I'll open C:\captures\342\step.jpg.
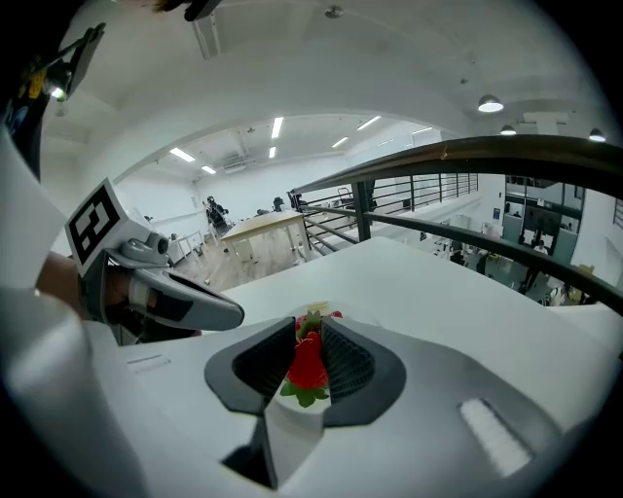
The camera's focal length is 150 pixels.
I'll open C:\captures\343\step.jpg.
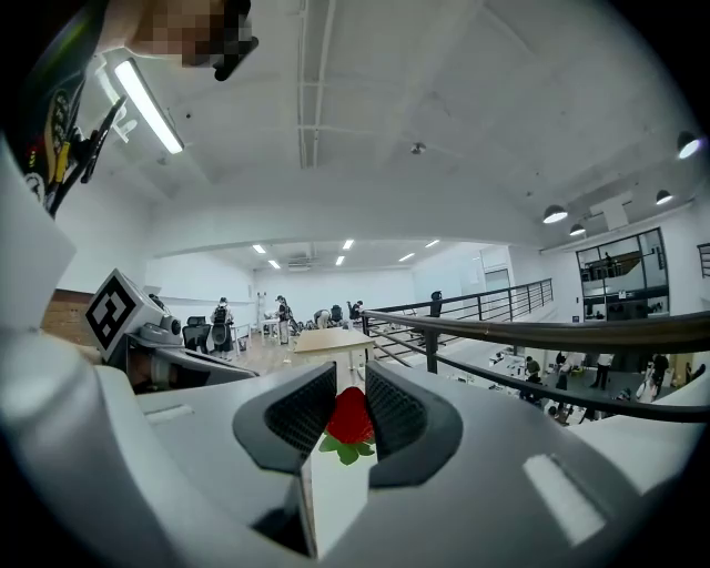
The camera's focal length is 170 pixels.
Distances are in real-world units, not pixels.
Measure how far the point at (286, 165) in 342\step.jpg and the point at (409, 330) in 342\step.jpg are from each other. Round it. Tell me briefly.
Around 656 centimetres, point to point.
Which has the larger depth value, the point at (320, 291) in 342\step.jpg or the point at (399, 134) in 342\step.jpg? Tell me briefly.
That's the point at (399, 134) in 342\step.jpg.
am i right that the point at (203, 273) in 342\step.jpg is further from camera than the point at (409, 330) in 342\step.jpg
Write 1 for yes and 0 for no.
1
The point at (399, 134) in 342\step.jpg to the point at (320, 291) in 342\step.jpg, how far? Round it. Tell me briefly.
They're about 650 centimetres apart.
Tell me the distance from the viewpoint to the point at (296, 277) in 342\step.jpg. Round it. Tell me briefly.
Its depth is about 34 centimetres.
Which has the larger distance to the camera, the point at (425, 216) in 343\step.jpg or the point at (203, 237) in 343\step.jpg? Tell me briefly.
I'd go with the point at (425, 216) in 343\step.jpg.
